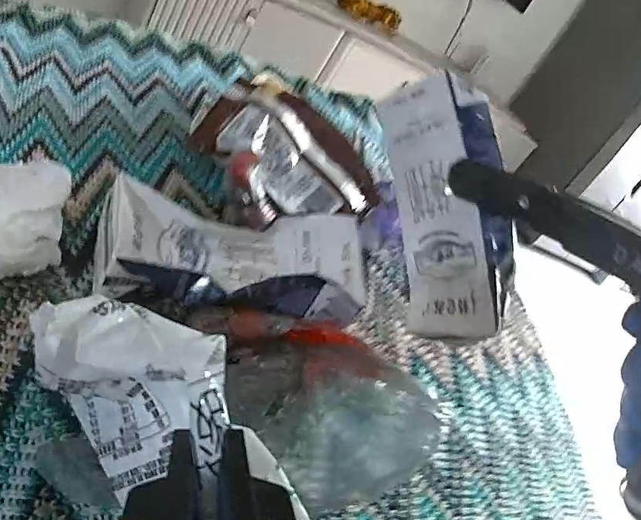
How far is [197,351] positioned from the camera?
0.122 meters

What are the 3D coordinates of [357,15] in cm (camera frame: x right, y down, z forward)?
(16.7, -84.5, 151.0)

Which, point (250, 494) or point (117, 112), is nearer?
point (250, 494)

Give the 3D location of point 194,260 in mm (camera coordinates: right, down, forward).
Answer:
(-54, 0, 203)

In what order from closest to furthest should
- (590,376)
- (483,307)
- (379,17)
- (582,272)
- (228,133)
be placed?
(483,307), (228,133), (379,17), (590,376), (582,272)

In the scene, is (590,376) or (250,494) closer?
(250,494)

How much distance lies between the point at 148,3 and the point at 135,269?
125.5 cm

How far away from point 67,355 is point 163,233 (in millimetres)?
95

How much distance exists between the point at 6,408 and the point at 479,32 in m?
2.220

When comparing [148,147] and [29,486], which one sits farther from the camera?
[148,147]

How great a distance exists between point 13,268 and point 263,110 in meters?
0.163

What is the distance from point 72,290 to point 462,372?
0.816ft

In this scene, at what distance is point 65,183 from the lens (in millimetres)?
187

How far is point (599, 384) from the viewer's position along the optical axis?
5.696 ft

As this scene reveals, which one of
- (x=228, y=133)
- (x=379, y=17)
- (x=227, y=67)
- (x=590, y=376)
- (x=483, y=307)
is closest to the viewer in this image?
(x=483, y=307)

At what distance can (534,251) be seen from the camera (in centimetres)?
218.2

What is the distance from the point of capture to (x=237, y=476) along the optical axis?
3.68 inches

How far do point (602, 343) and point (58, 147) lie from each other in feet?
8.065

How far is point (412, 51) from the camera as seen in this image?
163.7cm

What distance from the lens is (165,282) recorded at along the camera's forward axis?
0.193 metres

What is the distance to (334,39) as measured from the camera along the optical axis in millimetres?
1419

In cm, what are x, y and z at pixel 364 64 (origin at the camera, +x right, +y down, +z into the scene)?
(17.5, -66.0, 152.5)

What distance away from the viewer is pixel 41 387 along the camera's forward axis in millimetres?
153
